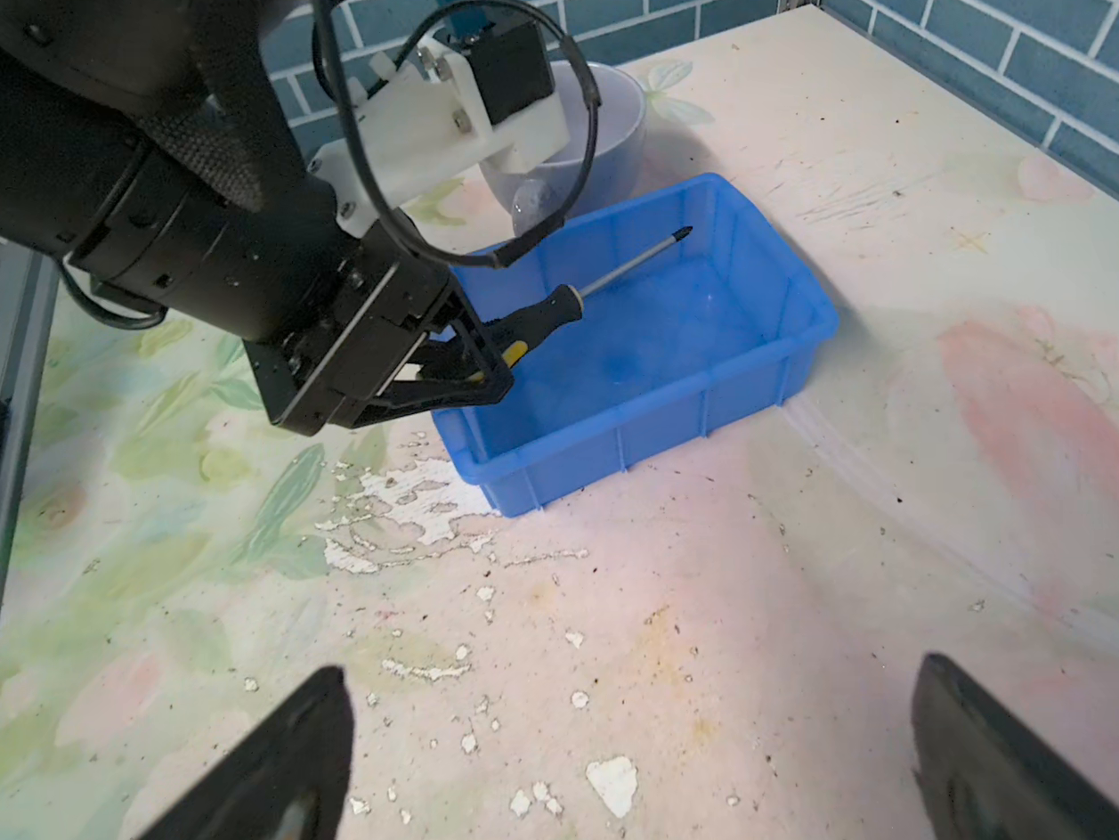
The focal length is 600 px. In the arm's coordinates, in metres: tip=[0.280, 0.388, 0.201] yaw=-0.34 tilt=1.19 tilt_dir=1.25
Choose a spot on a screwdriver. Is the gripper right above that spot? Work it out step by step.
Screwdriver: pixel (527, 327)
Where the gripper would land: (645, 813)
Gap right in the image ≈ -0.048 m
Gap up in the image ≈ 0.161 m
Image right, in the arm's axes = (cos(yaw), sin(yaw)) = (cos(-0.34), sin(-0.34)) = (0.943, -0.333)
Image up, in the arm's axes = (-sin(yaw), cos(yaw)) = (0.333, 0.943)
Move = gap right · image right + gap up · image up = -0.048 · (0.943, -0.333) + 0.161 · (0.333, 0.943) = (0.008, 0.168) m
New position = tip + move = (0.280, 0.388) + (0.008, 0.168) = (0.288, 0.556) m
Length of the move = √(0.008² + 0.168²) = 0.168 m
Lined up (within 0.02 m)? 0.168 ≥ 0.02, so no
